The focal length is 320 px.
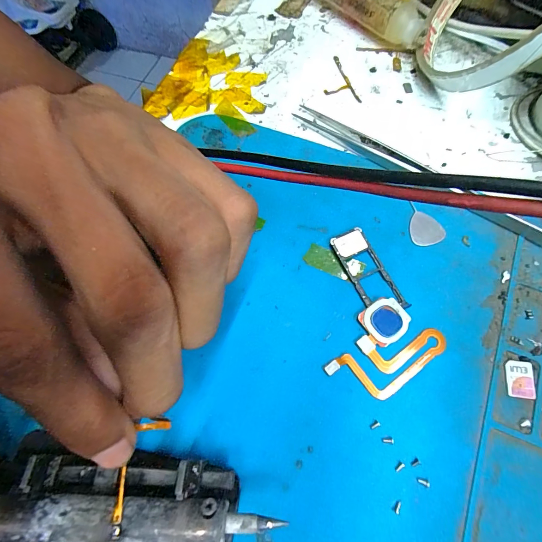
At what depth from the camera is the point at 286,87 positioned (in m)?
0.172

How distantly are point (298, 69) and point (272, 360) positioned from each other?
0.158 metres

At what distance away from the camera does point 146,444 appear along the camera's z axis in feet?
0.363

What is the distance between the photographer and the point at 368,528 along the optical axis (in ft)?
0.326

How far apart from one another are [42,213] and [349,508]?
11.9cm

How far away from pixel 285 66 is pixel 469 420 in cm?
19.0

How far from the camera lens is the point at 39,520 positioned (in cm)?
8.5

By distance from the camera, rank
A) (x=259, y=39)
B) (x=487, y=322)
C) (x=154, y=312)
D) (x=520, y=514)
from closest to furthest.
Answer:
(x=154, y=312), (x=520, y=514), (x=487, y=322), (x=259, y=39)

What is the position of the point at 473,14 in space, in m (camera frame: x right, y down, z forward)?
(0.111, -0.141, 0.173)

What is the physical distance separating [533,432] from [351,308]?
0.072m

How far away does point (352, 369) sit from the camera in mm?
116

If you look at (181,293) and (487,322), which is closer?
(181,293)

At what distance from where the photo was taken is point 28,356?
64 mm

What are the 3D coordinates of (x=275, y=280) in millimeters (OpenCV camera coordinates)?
(2, 4, 131)

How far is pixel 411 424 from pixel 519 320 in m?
0.058

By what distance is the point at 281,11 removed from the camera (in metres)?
0.196

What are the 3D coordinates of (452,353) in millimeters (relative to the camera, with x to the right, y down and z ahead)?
(67, 31, 118)

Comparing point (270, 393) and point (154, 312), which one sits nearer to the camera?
point (154, 312)

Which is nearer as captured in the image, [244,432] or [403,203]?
[244,432]

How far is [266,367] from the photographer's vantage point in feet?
0.390

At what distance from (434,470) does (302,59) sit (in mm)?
204

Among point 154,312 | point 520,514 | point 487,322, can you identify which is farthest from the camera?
point 487,322

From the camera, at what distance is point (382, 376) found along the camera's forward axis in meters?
0.115
